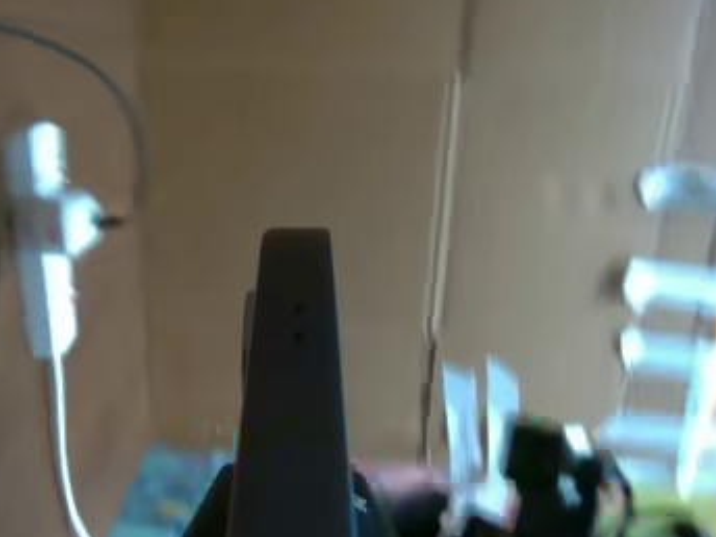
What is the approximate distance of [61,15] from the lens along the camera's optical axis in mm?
627

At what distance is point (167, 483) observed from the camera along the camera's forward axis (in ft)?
3.64

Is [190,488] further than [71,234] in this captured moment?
Yes

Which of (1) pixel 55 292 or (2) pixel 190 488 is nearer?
(1) pixel 55 292

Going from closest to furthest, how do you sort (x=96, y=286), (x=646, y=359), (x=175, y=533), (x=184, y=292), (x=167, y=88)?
(x=96, y=286) < (x=167, y=88) < (x=184, y=292) < (x=646, y=359) < (x=175, y=533)

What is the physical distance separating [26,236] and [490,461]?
2.690ft

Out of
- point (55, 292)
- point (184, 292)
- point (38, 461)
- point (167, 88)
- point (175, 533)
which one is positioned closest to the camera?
point (55, 292)

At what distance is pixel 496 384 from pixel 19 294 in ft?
2.40

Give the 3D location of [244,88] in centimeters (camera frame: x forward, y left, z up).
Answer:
(90.8, 15.5, 24.5)

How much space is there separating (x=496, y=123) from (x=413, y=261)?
0.22 m

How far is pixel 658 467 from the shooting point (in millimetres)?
1132

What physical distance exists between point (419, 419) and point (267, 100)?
54.3 centimetres

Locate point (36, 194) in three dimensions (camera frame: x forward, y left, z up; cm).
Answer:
(53.5, 26.5, 6.1)

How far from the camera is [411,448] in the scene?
3.614 feet

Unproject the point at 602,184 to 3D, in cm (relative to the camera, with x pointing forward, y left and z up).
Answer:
(97.4, -33.9, 11.8)

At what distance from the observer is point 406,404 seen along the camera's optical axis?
3.528 ft

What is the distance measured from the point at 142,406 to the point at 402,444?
0.41 m

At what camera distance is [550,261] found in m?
1.01

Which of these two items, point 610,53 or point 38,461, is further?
point 610,53

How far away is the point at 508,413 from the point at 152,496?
0.60 meters

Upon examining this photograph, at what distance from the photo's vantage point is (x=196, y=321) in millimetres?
1015

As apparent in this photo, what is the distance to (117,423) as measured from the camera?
0.87 meters

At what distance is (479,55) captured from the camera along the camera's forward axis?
910mm
